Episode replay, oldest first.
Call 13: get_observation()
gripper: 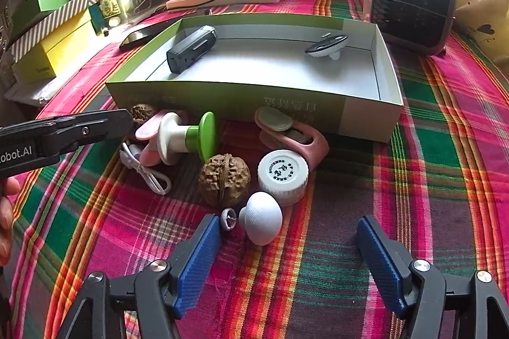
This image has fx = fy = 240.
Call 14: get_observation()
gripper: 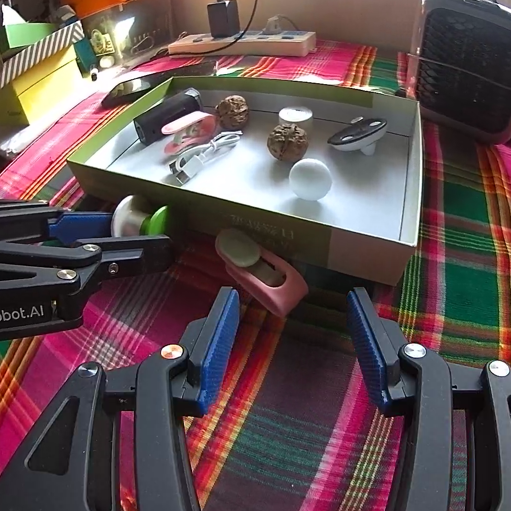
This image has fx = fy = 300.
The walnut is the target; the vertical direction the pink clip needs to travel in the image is up.
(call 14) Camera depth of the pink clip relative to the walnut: closer.
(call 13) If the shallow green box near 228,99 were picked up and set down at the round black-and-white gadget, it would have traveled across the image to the right.
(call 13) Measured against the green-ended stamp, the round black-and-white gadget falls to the right in the image.
